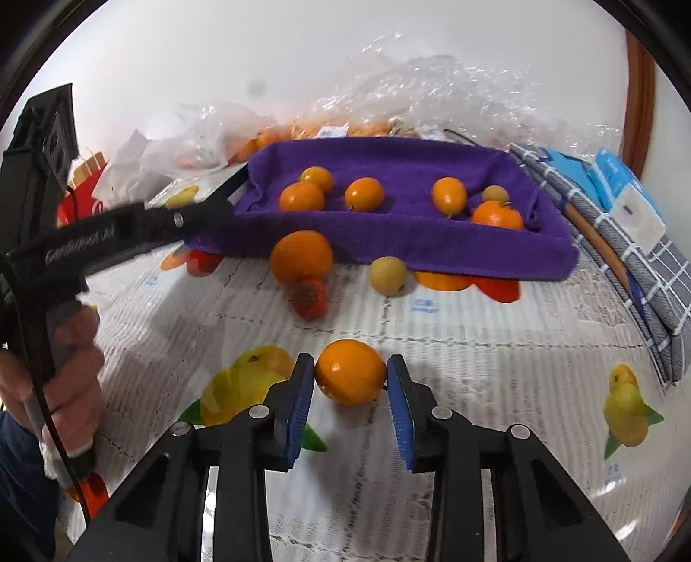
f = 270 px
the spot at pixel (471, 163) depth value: 0.28 m
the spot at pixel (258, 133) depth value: 0.38 m
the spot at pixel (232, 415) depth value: 0.12 m
